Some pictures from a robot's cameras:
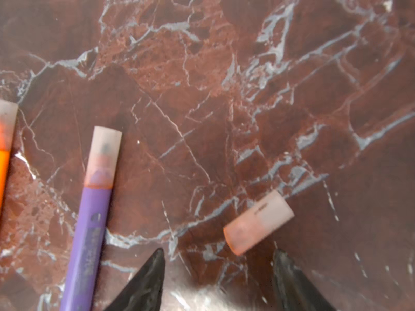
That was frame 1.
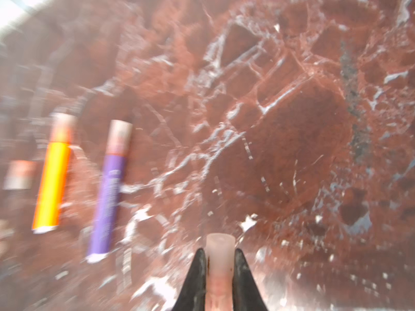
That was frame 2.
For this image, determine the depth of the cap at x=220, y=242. 92mm
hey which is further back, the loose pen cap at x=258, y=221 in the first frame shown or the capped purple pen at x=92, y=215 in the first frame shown the capped purple pen
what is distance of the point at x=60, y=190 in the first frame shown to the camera 132mm
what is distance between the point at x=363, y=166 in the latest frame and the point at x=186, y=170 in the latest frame 141mm
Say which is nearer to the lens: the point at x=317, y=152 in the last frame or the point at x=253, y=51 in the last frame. the point at x=317, y=152 in the last frame
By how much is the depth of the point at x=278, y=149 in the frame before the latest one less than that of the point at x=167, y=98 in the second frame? 90mm
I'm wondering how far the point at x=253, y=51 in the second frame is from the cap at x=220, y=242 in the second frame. 158mm
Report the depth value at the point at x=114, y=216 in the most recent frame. 189mm
